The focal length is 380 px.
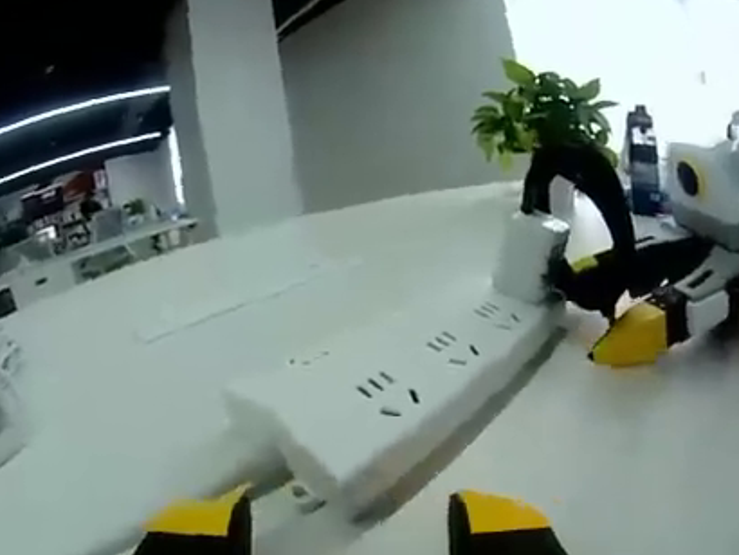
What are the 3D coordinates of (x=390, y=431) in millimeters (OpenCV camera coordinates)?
(8, 54, 127)

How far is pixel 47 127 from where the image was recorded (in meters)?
3.319

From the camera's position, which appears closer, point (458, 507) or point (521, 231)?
point (458, 507)

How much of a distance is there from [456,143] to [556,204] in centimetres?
180.2

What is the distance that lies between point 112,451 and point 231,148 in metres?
2.889

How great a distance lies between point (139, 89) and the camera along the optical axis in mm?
3463

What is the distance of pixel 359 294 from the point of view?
349 millimetres

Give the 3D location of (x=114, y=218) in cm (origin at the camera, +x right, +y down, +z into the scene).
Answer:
(-214.2, -56.1, 270.1)

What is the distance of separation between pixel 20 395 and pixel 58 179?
17.561 feet

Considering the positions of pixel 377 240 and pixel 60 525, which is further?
pixel 377 240

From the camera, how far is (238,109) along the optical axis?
104.48 inches

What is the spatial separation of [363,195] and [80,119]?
3.946m

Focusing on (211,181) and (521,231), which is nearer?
(521,231)

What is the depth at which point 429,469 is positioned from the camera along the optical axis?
13.8 cm

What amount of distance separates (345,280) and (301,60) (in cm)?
351.6

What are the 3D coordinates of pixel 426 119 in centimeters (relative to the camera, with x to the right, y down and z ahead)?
(41.6, -113.1, 255.1)

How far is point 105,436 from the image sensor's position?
165 millimetres

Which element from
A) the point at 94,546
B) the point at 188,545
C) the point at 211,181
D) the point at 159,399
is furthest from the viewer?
the point at 211,181

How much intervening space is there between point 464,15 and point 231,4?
182.2 cm

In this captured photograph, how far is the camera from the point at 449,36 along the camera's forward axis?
2193 millimetres

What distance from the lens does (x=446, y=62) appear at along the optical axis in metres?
2.286

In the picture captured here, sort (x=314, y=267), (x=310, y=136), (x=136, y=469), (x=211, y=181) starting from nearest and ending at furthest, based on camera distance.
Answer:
(x=136, y=469) < (x=314, y=267) < (x=211, y=181) < (x=310, y=136)

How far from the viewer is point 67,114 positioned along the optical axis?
3348mm
